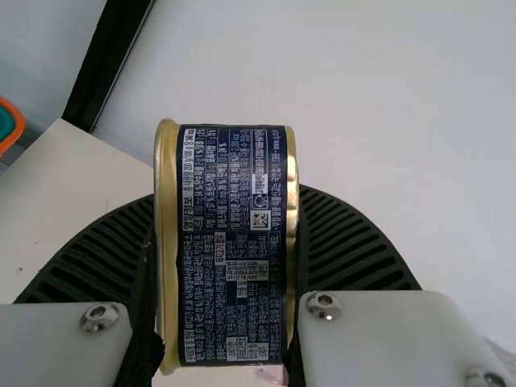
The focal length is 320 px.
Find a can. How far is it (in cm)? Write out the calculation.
Location: (226, 183)
Opposite edges: (225, 125), (229, 364)
Span in the image = √((229 − 225)² + (364 − 125)²) = 239 px
Physical span ≈ 8.2 cm
Depth = focal length × physical span / span in the image = 320 × 8.2 / 239 = 11.0 cm
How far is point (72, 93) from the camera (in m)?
0.414
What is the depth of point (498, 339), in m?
0.893
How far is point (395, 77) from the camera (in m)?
0.428
